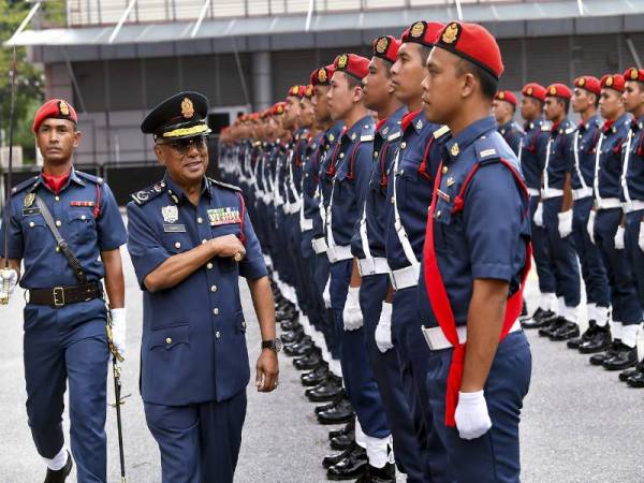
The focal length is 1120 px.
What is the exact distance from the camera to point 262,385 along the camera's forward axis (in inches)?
194

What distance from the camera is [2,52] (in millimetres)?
58281

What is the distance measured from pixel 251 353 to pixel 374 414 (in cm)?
412

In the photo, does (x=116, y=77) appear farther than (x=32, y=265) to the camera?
Yes

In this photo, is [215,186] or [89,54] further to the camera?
[89,54]

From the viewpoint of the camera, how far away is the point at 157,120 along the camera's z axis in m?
4.81

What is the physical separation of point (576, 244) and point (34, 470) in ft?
20.2

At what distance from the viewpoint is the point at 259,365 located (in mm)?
4895

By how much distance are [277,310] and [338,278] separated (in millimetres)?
6525

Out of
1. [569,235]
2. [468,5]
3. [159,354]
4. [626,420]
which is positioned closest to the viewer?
[159,354]

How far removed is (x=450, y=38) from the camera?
155 inches

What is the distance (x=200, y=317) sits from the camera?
4715 mm

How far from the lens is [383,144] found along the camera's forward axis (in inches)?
230

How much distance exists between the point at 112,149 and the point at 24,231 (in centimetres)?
3265

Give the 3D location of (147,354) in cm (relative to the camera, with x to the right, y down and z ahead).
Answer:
(-75, 48, 479)

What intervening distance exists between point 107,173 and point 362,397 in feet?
90.8

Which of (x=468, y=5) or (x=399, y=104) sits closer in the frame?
(x=399, y=104)

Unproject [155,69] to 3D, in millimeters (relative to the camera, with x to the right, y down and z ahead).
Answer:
(-5635, -5816, 37812)

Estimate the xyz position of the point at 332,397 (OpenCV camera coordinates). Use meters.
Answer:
(0.08, 1.21, 8.66)

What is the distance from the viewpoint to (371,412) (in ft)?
21.7

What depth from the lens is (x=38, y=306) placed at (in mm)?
6070

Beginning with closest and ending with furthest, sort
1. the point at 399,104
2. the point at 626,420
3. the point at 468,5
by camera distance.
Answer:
the point at 399,104 < the point at 626,420 < the point at 468,5

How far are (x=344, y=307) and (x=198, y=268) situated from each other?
2.30m
